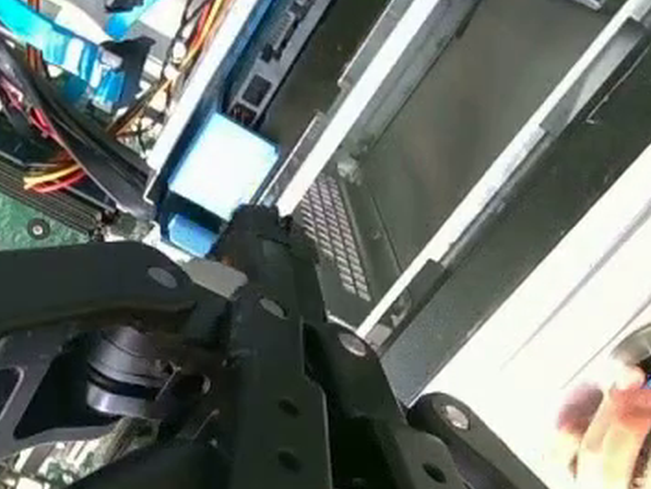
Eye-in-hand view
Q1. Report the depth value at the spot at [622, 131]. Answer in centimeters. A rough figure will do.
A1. About 20 centimeters

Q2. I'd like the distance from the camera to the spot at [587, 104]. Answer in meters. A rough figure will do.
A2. About 0.20 meters

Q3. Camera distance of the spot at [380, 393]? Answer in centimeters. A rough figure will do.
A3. About 12 centimeters

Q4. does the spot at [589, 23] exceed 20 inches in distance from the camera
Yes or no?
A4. No

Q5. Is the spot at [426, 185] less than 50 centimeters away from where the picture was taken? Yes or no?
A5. Yes

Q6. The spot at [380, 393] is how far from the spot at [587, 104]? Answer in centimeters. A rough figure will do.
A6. About 11 centimeters

